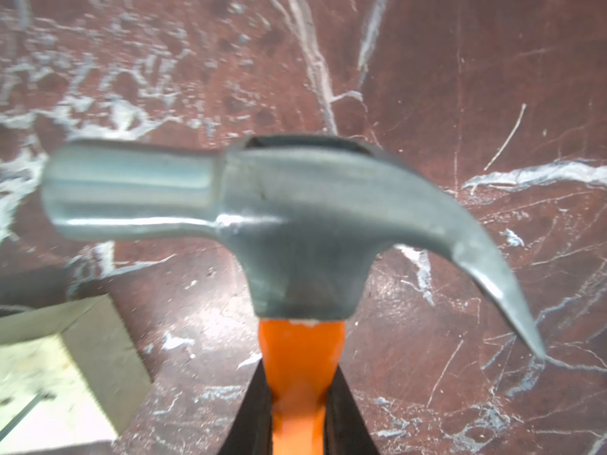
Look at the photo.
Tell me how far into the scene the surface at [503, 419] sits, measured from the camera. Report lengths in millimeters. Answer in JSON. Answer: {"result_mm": 200}
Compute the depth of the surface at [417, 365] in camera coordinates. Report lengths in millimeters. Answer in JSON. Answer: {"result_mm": 187}
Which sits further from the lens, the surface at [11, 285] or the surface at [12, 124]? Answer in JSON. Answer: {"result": "surface at [11, 285]"}
